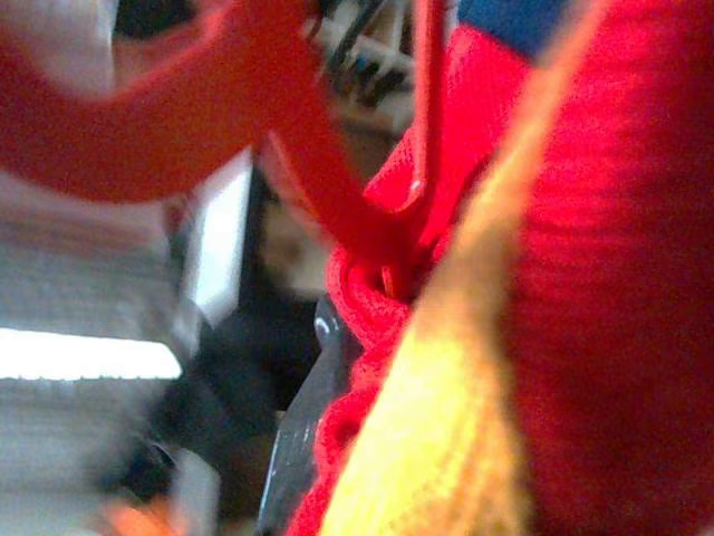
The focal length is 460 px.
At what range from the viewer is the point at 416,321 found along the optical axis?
0.205 feet

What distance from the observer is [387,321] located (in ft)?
0.221

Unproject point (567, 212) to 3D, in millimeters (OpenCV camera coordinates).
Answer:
(28, -8, 62)

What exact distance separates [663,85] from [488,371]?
38 mm

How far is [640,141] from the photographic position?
0.051 meters

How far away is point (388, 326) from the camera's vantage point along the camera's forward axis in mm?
67

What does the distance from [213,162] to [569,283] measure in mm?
49

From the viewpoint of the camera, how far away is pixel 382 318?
0.222 ft

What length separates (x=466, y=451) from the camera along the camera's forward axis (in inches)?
2.16

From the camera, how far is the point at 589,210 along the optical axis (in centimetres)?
6.1

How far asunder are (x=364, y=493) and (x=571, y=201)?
0.047m

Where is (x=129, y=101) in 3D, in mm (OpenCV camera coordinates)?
(-23, -16, 44)

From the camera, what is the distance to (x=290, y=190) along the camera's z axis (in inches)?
2.18

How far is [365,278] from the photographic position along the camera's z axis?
7.0cm

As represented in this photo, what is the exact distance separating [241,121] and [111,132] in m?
0.012

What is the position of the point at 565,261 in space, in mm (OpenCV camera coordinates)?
(28, -1, 63)
